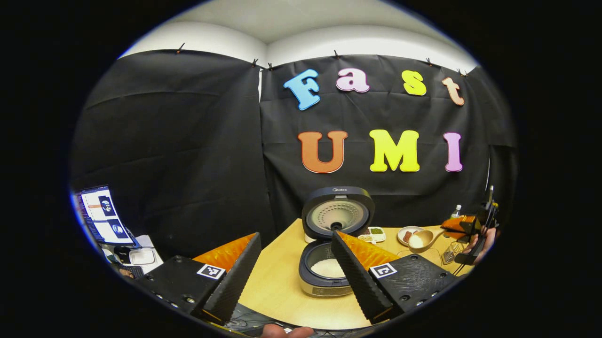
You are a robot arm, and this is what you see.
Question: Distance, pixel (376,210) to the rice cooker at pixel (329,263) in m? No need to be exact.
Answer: 0.55 metres.

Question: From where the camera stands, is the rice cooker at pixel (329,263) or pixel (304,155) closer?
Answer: The rice cooker at pixel (329,263).

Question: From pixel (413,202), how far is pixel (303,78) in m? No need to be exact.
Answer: 1.19 metres.

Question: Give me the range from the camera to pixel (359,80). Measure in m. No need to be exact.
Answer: 0.74 metres.

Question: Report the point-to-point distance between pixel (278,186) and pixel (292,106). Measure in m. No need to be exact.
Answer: 0.65 metres.

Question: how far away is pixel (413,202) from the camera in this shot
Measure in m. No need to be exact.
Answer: 0.73 metres.

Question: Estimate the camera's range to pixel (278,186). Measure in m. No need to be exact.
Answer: 1.06 metres.

